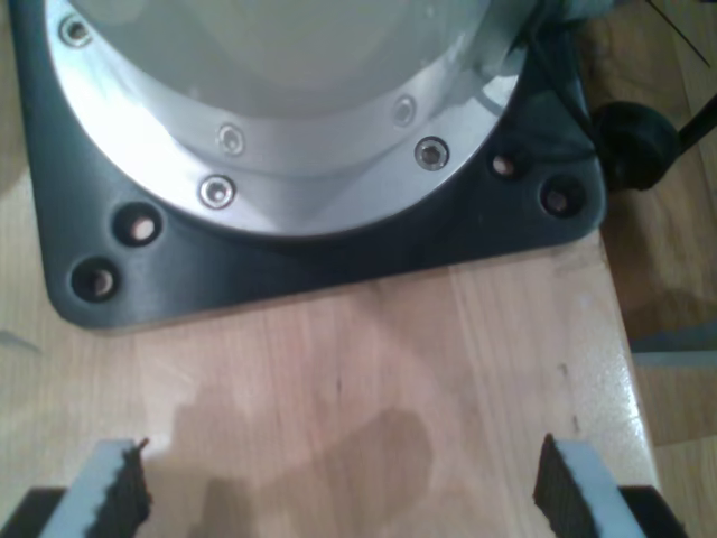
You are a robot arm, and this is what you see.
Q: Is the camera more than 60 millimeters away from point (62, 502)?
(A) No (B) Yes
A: B
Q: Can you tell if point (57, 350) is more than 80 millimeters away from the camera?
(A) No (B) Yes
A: B
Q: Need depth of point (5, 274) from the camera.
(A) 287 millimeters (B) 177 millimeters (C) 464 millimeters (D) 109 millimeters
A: B
